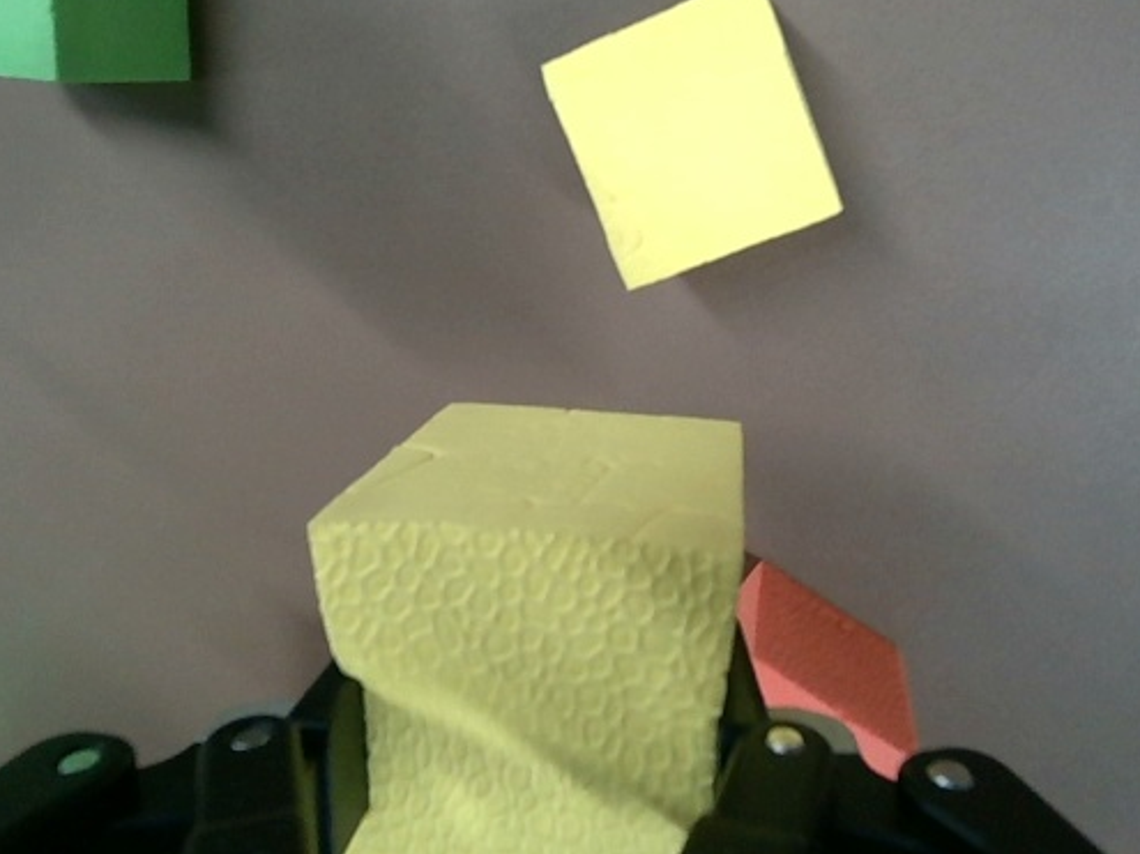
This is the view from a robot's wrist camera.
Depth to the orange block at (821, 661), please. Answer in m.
0.282 m.
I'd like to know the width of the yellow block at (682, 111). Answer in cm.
5.8 cm.
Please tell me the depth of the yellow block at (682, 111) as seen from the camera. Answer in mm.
223 mm.
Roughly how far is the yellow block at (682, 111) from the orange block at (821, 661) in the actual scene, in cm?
17.6 cm.
